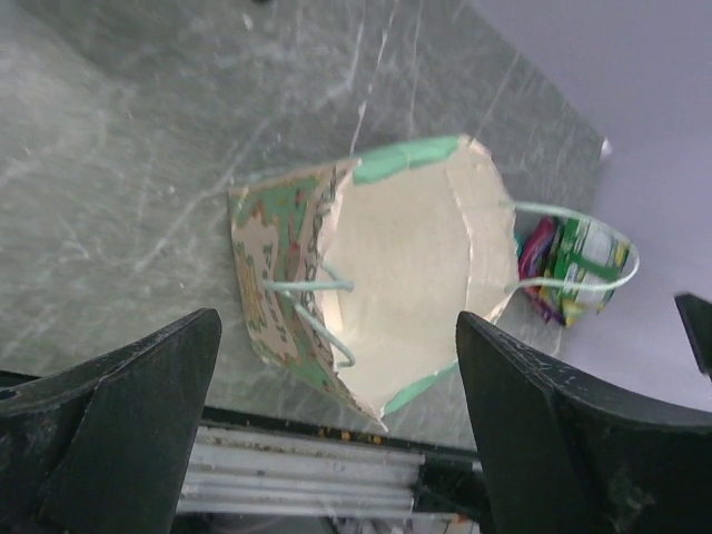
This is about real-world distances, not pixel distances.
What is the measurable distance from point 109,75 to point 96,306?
0.751 feet

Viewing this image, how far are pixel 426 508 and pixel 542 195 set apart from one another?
590 mm

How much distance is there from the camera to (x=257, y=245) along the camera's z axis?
1.344 ft

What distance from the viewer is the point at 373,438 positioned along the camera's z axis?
61.0 cm

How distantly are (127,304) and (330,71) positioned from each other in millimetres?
379

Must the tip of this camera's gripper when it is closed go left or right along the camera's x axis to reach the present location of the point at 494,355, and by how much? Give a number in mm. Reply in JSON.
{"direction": "right", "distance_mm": 34}

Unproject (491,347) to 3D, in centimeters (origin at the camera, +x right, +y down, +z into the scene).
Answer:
(3.5, 2.0, 11.3)

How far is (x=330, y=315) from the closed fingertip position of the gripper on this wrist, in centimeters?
41.9

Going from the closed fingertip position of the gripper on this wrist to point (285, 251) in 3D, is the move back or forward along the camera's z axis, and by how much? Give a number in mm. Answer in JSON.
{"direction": "forward", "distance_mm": 195}

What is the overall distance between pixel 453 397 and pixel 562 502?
2.137ft

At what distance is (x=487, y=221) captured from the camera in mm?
386

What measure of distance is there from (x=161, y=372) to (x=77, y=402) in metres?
0.030

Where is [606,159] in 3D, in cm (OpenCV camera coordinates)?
(57.7, -25.3, 98.8)

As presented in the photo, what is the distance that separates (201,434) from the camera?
1.558 ft

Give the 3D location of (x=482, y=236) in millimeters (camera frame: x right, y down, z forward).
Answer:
(115, -31, 394)

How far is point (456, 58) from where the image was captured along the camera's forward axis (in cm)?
70.1

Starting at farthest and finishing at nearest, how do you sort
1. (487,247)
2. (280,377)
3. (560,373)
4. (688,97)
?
(688,97)
(280,377)
(487,247)
(560,373)

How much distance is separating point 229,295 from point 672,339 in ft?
2.541

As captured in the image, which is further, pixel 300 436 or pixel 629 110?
pixel 629 110

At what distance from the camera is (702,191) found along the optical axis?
2.680 feet

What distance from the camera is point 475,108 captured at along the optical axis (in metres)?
0.727

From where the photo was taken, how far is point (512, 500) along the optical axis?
0.322 ft

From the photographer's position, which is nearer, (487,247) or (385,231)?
(487,247)

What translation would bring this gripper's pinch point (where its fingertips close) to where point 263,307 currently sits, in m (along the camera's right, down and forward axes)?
(-0.088, 0.016, 0.261)

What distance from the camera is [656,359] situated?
787 millimetres

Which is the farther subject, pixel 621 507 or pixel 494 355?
pixel 494 355

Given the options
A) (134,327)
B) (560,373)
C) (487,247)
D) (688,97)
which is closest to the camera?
(560,373)
